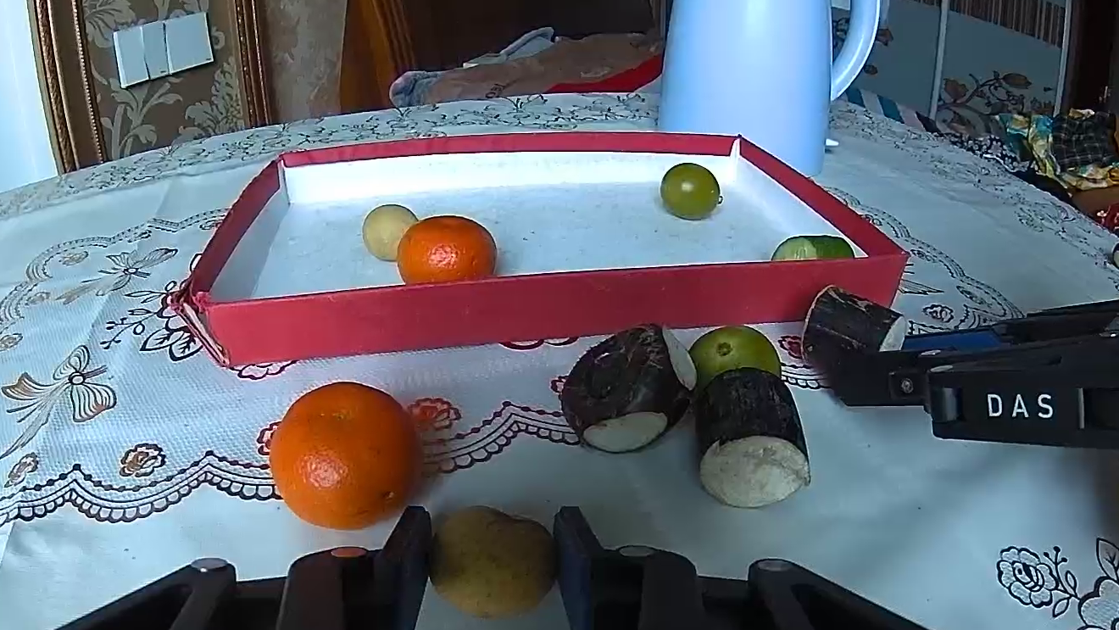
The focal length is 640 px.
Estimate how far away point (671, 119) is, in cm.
48.7
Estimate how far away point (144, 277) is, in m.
0.323
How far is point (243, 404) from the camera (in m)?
0.227
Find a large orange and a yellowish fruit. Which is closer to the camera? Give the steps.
Large orange: pixel (346, 455), depth ≈ 16.2 cm
Yellowish fruit: pixel (386, 228), depth ≈ 30.5 cm
Comparison: 16.2 < 30.5
Closer: large orange
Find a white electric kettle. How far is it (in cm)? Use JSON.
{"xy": [761, 19], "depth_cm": 40.1}
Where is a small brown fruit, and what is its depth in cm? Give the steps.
Pixel: (494, 561)
Edges: (491, 619), (495, 509)
Size in pixels = sqrt((495 - 491)^2 + (619 - 509)^2) = 110 px
Actual size ≈ 2.5 cm
Depth = focal length * actual size / size in pixels = 640 * 2.5 / 110 = 14.5 cm
